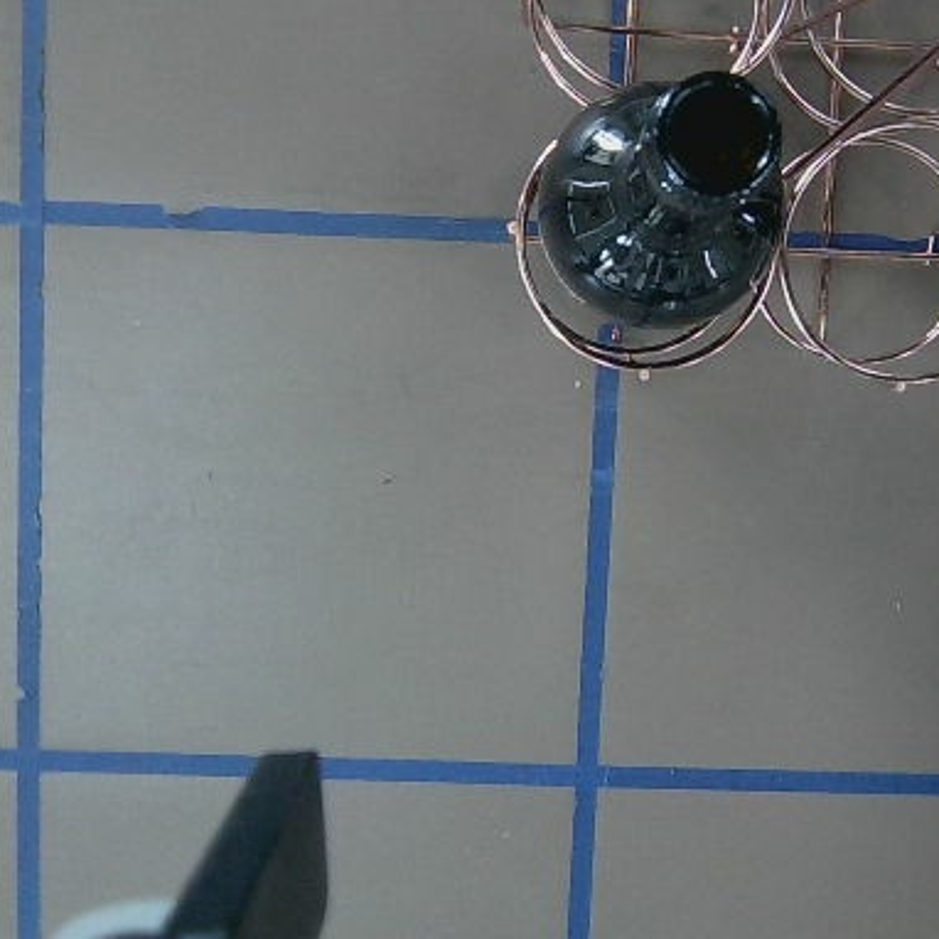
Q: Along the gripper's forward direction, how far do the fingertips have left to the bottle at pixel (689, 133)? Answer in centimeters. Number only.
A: 7.8
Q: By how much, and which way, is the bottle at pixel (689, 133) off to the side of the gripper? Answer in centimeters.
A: 1.0 to the right
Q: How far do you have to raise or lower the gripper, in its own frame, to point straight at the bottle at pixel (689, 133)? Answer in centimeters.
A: 9.5 up
